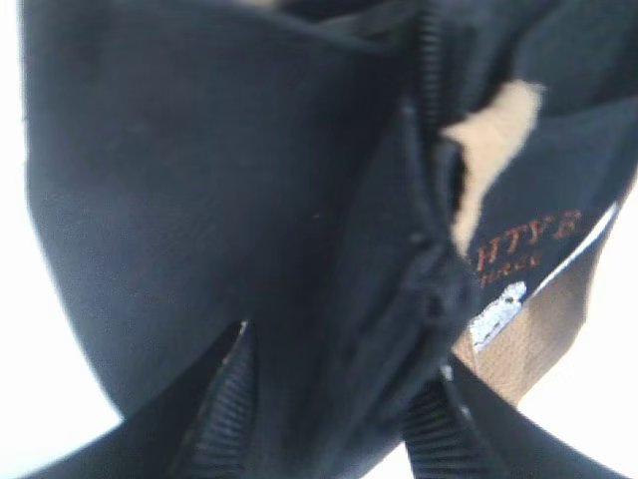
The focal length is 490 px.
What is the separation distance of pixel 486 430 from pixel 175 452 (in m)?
0.045

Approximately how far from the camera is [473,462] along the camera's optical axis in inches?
2.67

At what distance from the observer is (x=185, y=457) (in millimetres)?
65

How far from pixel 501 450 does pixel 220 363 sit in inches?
2.00

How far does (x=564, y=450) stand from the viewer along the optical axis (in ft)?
0.227

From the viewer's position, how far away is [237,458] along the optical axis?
3.86 inches

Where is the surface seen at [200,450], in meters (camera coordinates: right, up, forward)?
(-0.017, -0.032, 0.070)

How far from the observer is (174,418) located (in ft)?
0.247

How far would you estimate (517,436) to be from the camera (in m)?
0.072

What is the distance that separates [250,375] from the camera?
106 mm

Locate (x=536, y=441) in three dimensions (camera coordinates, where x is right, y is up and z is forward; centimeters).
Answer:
(3.1, -3.1, 7.1)

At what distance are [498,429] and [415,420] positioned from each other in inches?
1.12

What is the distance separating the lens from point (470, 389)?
0.086 m

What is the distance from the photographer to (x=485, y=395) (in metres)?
0.084

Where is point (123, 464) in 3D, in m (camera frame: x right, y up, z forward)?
(-0.025, -0.030, 0.063)
